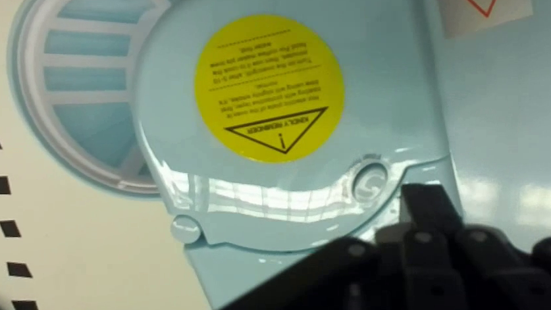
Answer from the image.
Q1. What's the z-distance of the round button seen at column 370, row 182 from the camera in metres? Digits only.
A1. 0.214

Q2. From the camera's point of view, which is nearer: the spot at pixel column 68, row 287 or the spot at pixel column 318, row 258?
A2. spot at pixel column 318, row 258

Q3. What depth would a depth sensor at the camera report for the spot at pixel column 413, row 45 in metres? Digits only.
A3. 0.189

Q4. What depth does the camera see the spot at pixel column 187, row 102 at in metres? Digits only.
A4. 0.216

